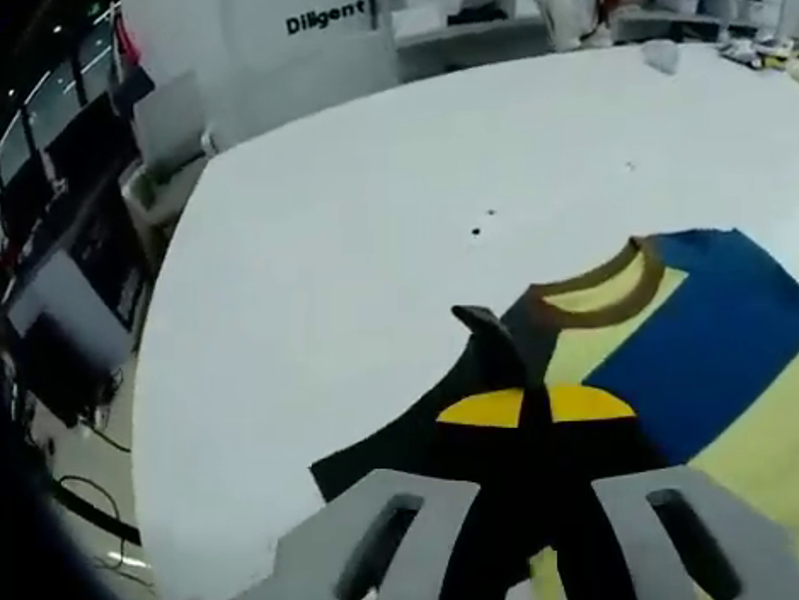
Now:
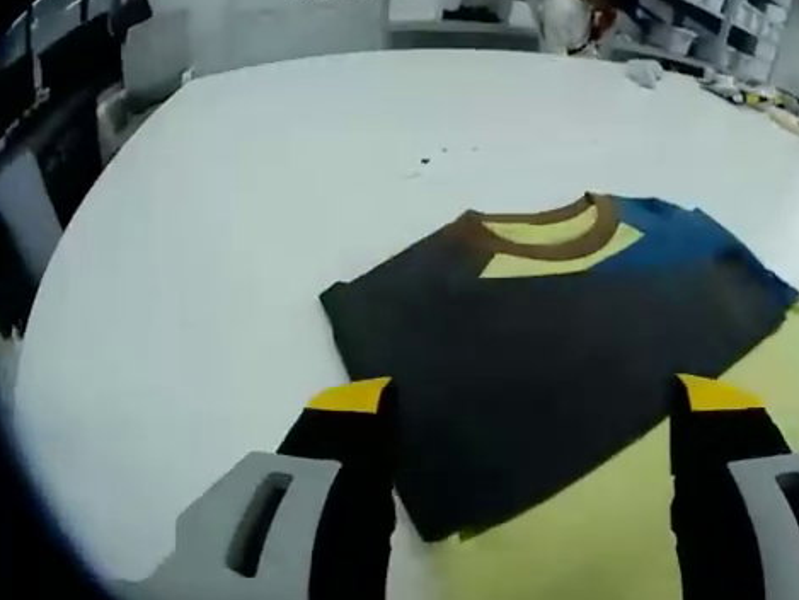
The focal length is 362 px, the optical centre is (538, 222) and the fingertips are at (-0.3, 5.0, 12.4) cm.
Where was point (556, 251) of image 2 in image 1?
[613, 313]
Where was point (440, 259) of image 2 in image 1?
[515, 343]
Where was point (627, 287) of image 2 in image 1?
[677, 336]
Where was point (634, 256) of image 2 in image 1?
[681, 300]
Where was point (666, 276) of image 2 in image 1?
[711, 317]
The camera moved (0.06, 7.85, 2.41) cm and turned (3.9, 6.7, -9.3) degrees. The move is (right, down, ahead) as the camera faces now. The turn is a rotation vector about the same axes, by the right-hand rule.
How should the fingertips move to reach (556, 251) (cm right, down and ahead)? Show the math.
In image 1: (613, 313)
Lens distortion: small
With the camera's turn undone = (613, 313) rotated by (-3.9, -6.7, 9.3) degrees = (553, 346)
Shift in y = 346 - 251 = 95 px
Pixels from centre = 346 - 222 = 124 px
Depth = (focal length · move down - pixels from centre · move ahead) / shift = (362 · 7.85 - 124 · 2.41) / 95 = (2841.7 - 298.84) / 95 = 2542.86 / 95 = 26.8 cm
Right of the camera = (x - centre x) · depth / focal length = (556 - 538) · 26.8 / 362 = 1.3 cm
Down from the camera = (y - centre y) · depth / focal length = (251 - 222) · 26.8 / 362 = 2.1 cm
From the fingertips = (right, down, depth) - fingertips = (1.3, 2.1, 26.8) - (-0.3, 5.0, 12.4) = (1.6, -2.9, 14.4) cm
Between the fingers? no
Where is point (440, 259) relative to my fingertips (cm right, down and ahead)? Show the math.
In image 1: (515, 343)
Lens distortion: small
With the camera's turn undone = (515, 343) rotated by (-3.9, -6.7, 9.3) degrees = (449, 364)
Shift in y = 364 - 259 = 105 px
Pixels from centre = 364 - 222 = 142 px
Depth = (focal length · move down - pixels from centre · move ahead) / shift = (362 · 7.85 - 142 · 2.41) / 105 = (2841.7 - 342.22) / 105 = 2499.48 / 105 = 23.8 cm
Right of the camera ≈ -6.7 cm
Down from the camera ≈ 2.5 cm
From the fingertips = (right, down, depth) - fingertips = (-6.7, 2.5, 23.8) - (-0.3, 5.0, 12.4) = (-6.4, -2.5, 11.4) cm
Between the fingers? no
